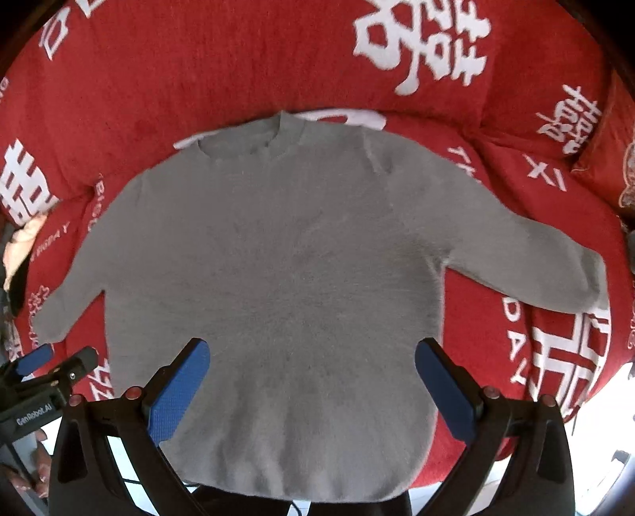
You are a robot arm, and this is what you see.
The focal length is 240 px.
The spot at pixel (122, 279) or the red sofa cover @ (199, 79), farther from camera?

spot at pixel (122, 279)

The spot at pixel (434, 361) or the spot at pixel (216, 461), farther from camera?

spot at pixel (216, 461)

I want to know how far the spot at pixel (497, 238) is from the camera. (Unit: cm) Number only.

23.0

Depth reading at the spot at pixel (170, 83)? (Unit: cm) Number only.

19.0

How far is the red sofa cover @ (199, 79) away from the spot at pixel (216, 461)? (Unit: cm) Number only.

44.3

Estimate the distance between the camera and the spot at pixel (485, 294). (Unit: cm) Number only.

21.7

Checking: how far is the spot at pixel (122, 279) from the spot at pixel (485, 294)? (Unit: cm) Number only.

44.7

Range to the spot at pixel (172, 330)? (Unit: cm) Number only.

23.3

